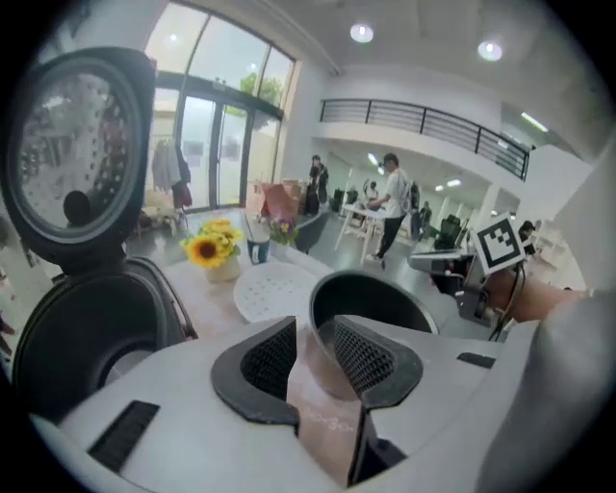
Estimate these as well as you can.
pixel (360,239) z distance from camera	3.21 metres
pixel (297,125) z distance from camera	3.48 metres
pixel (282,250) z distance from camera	0.56 metres
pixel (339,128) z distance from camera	3.68 metres
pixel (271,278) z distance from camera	0.45 metres
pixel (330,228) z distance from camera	3.42 metres
